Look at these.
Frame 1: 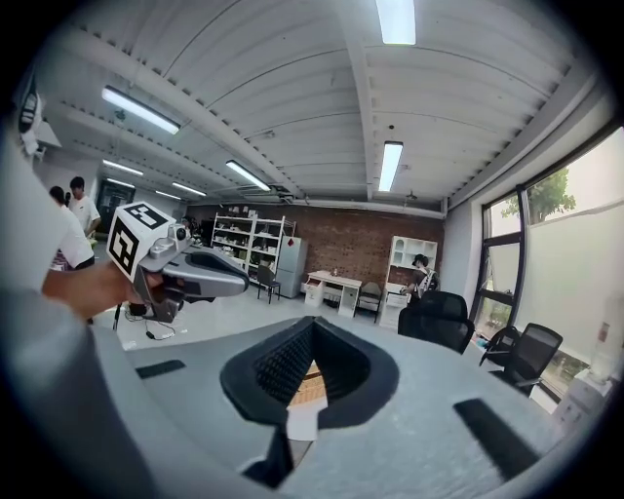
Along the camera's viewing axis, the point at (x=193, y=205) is 5.7 m out.
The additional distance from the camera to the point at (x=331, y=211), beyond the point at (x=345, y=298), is 0.7 m.
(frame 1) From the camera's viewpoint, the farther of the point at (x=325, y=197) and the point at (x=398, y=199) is the point at (x=325, y=197).
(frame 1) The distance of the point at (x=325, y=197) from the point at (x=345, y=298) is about 2.9 m.
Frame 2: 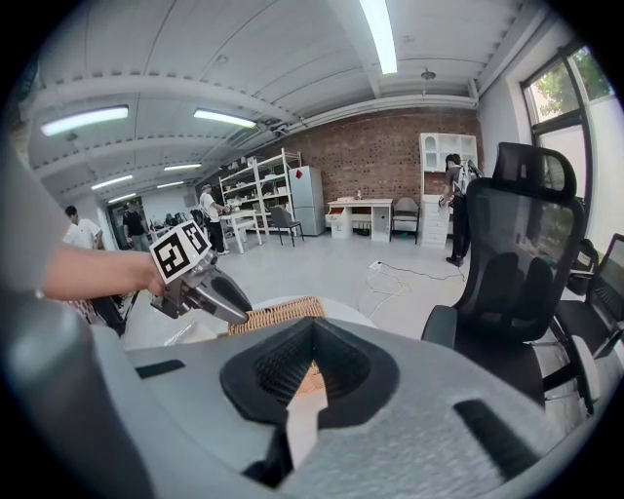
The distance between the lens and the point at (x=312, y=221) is 3.3 m.
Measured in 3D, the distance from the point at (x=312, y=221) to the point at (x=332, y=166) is 1.4 m.
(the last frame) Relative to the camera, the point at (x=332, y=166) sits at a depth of 3.1 m.
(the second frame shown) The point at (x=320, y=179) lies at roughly 3.3 m from the camera.
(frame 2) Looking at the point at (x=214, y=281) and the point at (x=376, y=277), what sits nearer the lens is the point at (x=214, y=281).
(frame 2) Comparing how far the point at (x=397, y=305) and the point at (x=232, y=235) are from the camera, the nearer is the point at (x=397, y=305).
